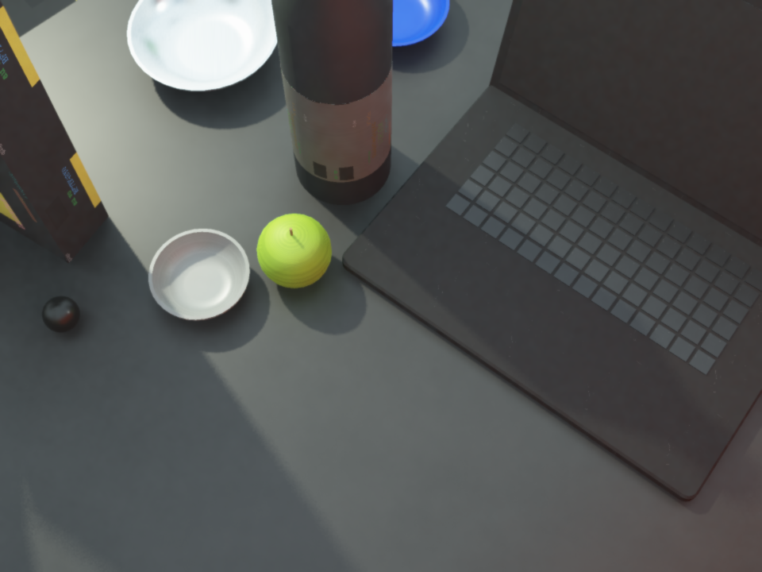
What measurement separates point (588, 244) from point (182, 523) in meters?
0.413

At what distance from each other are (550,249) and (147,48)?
1.408ft

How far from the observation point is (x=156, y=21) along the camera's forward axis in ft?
3.225

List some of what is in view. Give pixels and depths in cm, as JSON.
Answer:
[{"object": "laptop", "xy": [601, 226], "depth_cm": 88.8}, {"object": "bowl", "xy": [198, 274], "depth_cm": 87.8}]

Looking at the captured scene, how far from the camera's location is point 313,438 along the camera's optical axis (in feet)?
2.690

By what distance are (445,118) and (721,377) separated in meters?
0.342

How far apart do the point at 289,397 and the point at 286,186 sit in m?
0.203

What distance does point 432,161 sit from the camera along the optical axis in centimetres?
91.7

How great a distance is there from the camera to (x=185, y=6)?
99.5 centimetres

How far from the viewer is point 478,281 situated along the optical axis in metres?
0.866

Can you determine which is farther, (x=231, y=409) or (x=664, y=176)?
(x=664, y=176)

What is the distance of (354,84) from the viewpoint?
75.4cm

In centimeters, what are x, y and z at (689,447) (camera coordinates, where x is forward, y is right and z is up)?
(80.4, 24.6, -12.9)

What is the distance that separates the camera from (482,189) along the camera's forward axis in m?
0.905

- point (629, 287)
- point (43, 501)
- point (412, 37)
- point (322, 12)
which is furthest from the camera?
point (412, 37)

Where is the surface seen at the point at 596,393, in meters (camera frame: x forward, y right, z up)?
(0.823, 0.176, -0.088)

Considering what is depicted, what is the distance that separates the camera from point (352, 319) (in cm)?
86.4

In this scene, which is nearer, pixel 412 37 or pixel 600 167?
pixel 600 167
